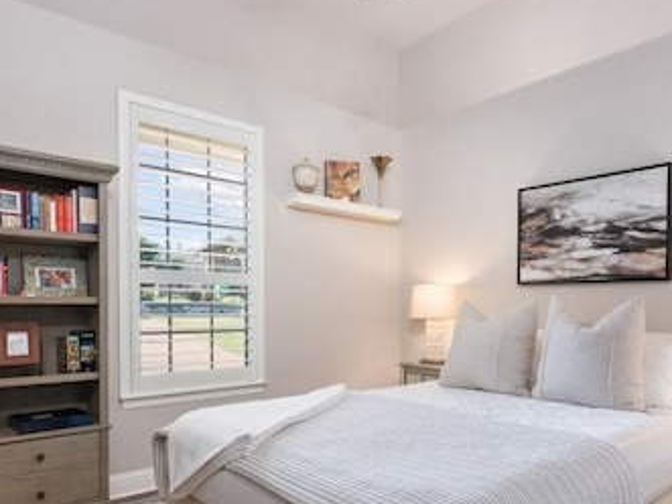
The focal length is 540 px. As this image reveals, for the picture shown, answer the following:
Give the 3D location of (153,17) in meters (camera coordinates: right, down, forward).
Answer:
(-1.08, -1.40, 3.56)

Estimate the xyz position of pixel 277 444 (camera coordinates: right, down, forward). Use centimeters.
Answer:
(-19, 65, 177)

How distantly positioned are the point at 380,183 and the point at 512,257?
1.37 metres

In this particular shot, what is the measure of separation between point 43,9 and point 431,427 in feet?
9.94

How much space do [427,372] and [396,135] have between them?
83.9 inches

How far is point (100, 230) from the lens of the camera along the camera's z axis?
9.50 ft

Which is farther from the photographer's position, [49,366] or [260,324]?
[260,324]

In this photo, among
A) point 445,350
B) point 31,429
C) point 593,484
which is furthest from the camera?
point 445,350

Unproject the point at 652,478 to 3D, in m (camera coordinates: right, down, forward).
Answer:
(1.17, 0.84, 1.81)

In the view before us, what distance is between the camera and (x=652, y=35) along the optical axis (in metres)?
3.15

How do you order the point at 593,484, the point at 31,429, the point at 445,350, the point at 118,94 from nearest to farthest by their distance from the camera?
the point at 593,484 < the point at 31,429 < the point at 118,94 < the point at 445,350

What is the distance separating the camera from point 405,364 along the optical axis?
4.02m

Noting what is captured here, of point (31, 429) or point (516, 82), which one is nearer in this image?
point (31, 429)

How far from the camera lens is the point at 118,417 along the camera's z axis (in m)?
3.21

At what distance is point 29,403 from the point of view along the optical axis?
2928mm

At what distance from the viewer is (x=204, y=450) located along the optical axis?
6.19 feet

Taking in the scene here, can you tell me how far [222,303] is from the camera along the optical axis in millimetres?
3673

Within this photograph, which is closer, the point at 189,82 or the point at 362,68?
the point at 189,82

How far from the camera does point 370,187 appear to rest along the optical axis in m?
4.60

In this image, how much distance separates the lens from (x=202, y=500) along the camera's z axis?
190cm

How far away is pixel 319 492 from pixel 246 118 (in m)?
2.98

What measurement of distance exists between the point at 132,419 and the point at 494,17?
371 cm

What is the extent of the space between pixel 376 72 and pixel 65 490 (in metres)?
3.74
